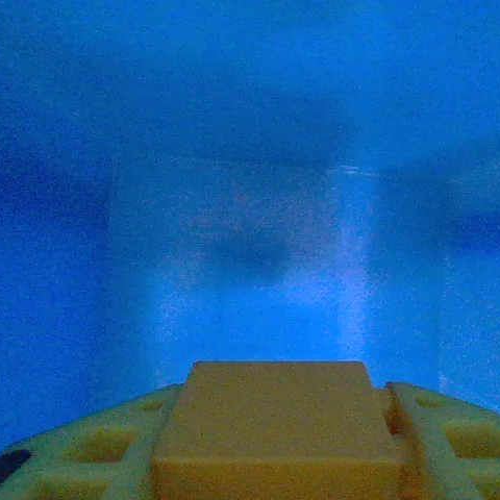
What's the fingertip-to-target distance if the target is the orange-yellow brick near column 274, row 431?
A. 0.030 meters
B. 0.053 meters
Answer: A. 0.030 meters
